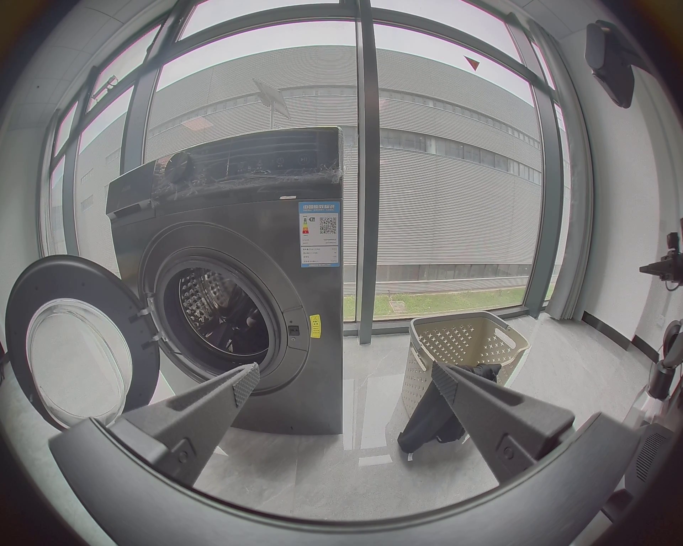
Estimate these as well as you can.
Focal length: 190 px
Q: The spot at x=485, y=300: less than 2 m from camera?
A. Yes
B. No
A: A
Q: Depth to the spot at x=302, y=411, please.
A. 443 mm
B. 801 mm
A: A
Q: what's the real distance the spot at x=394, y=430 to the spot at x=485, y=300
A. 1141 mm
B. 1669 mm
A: A
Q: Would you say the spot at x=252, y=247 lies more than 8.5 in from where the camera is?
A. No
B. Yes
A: B
